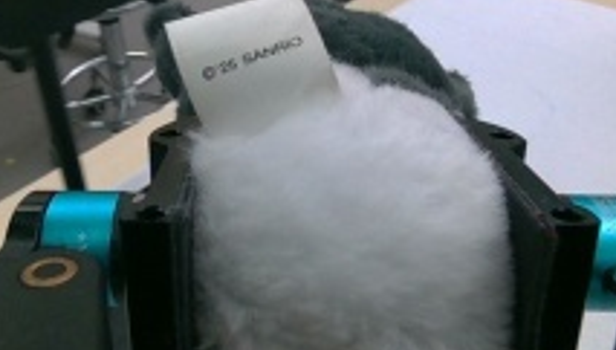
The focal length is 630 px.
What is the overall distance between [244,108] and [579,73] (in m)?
0.533

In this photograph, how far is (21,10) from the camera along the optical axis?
0.249 metres

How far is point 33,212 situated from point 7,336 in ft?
0.091

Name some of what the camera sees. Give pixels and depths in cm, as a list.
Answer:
- white sewn-in label (253, 59): 9.0 cm

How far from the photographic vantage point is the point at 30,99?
166.9cm

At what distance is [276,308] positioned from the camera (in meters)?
0.079

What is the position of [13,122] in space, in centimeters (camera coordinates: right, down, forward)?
(-77.1, -13.5, 158.6)

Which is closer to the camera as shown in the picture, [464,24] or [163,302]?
[163,302]

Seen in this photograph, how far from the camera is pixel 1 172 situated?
4.738 feet

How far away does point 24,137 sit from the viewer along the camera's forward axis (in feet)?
5.067

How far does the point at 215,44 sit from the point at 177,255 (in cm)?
3.2

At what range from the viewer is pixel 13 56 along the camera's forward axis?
0.801 feet

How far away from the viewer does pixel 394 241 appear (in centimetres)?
8.0

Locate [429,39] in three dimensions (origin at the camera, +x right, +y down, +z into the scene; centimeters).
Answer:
(11.5, -13.1, 60.2)

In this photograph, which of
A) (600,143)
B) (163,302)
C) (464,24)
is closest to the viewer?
(163,302)

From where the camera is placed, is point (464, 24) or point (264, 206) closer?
point (264, 206)

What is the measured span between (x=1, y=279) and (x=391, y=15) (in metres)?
0.613

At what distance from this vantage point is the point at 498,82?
546 millimetres
